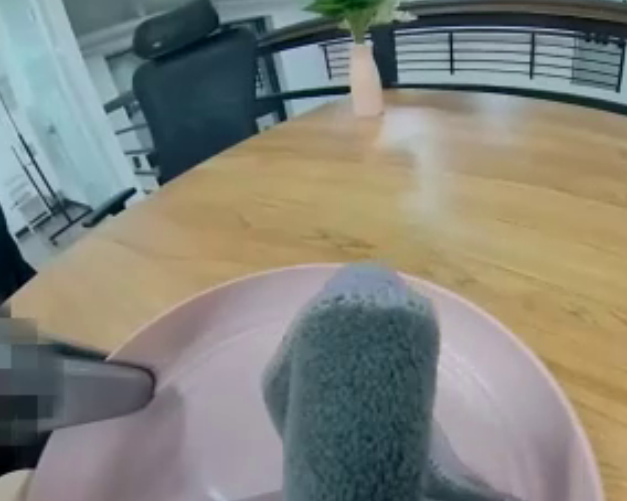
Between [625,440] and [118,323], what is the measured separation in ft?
1.186

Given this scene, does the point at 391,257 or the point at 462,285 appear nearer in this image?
the point at 462,285

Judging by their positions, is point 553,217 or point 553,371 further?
point 553,217

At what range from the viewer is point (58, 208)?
390.1 centimetres

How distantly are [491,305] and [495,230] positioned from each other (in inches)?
3.60

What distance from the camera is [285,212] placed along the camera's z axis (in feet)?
1.157

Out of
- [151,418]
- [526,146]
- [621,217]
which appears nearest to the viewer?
[151,418]

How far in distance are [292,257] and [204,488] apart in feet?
0.615

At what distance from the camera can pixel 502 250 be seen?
0.232 m

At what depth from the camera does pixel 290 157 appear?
504mm

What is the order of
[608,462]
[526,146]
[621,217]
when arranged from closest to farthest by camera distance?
[608,462], [621,217], [526,146]

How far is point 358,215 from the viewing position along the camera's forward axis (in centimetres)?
31.7

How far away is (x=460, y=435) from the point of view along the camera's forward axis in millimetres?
122

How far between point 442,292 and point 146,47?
4.509 feet

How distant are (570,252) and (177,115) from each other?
129.7cm

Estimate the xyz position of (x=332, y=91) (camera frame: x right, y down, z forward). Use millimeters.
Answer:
(56, -554, 1145)

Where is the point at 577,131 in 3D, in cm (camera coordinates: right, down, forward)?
(40.8, -21.2, 43.9)

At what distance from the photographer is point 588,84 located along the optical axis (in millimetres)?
3746

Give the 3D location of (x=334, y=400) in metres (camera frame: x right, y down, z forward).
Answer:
(0.004, 0.030, 0.061)

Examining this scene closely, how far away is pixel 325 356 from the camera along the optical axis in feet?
0.211

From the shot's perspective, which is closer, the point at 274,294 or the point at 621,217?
the point at 274,294

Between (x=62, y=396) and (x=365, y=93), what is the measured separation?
0.633 meters

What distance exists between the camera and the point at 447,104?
0.629 metres
